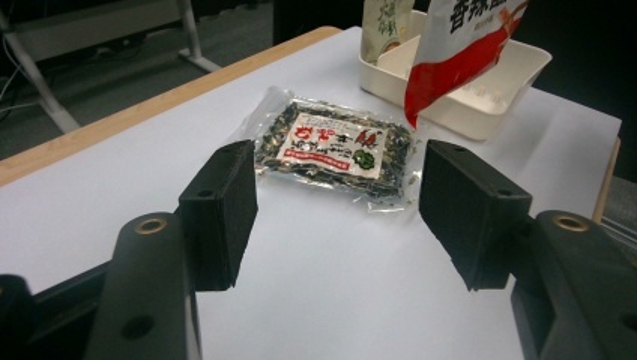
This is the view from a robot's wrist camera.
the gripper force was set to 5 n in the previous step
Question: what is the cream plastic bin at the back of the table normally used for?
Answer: holding or storing things

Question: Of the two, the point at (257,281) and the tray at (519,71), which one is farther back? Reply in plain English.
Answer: Between the point at (257,281) and the tray at (519,71), the one lying at greater depth is the tray at (519,71).

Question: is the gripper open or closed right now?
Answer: open

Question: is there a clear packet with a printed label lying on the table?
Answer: yes, there's a clear packet with a printed label on the table.

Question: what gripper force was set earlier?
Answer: 5 n

